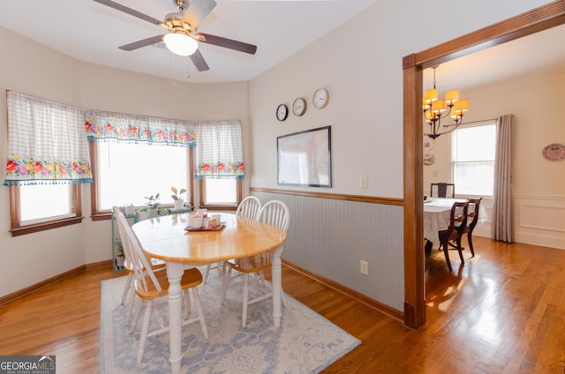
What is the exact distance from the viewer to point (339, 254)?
2.51m

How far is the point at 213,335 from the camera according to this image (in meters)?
1.81

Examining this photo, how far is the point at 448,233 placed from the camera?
2.95 m

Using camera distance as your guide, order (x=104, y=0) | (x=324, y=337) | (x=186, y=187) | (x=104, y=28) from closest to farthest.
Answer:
(x=104, y=0), (x=324, y=337), (x=104, y=28), (x=186, y=187)

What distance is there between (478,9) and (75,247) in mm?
4471

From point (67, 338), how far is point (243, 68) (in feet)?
10.9

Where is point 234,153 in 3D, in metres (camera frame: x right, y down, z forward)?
(-0.75, -0.53, 3.84)

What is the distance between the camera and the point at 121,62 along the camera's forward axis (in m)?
3.11

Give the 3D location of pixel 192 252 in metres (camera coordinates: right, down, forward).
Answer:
(-0.54, 0.40, 1.48)

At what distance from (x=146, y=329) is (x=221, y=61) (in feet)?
9.57

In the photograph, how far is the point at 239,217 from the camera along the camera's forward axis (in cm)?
251

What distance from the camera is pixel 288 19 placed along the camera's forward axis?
2318 mm

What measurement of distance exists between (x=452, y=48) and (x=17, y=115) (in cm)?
387

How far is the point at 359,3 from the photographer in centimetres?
212

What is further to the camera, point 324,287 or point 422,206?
point 324,287

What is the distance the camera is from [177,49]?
174 centimetres

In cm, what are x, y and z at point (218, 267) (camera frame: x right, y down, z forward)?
(-71, 90, 274)

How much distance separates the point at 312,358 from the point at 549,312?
2.09m

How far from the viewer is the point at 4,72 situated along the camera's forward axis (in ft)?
7.83

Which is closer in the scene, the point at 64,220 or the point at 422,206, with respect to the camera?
the point at 422,206

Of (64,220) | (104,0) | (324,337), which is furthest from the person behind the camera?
(64,220)

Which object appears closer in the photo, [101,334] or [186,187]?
[101,334]

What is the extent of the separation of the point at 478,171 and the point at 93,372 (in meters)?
5.89
